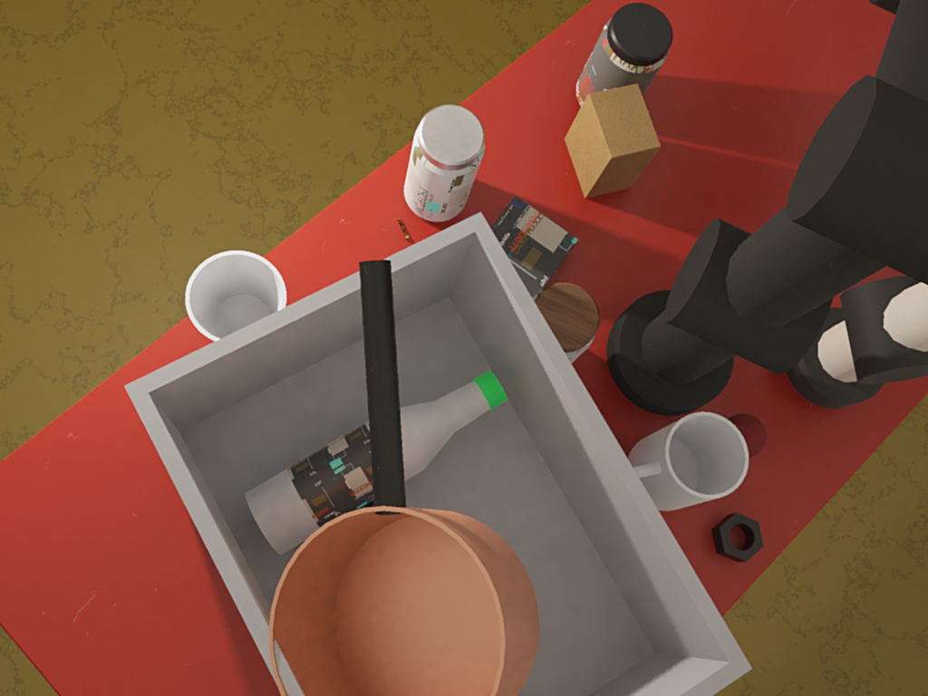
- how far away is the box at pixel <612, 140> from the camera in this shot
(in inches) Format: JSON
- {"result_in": 35.4}
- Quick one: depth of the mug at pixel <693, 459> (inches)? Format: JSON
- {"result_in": 36.4}
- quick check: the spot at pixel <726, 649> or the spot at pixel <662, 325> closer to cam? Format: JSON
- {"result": "spot at pixel <726, 649>"}
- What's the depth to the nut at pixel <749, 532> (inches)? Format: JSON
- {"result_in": 35.7}
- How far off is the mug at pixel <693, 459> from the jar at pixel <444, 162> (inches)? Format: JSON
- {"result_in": 14.3}
